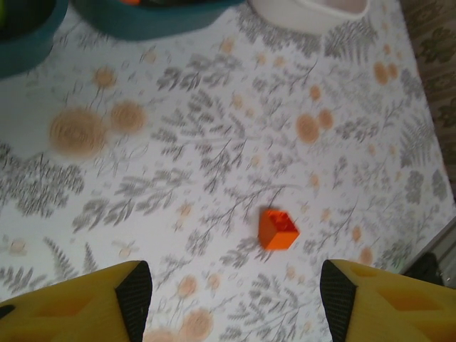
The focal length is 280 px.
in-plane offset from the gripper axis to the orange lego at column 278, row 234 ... 0.045 metres to the right, 0.106 metres down.
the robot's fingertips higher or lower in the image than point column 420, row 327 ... Higher.
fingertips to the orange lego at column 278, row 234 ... 0.192 metres.
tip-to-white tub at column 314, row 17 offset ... 0.094 metres to the right, 0.093 metres up, 0.292 metres forward.
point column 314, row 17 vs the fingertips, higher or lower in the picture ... Higher.
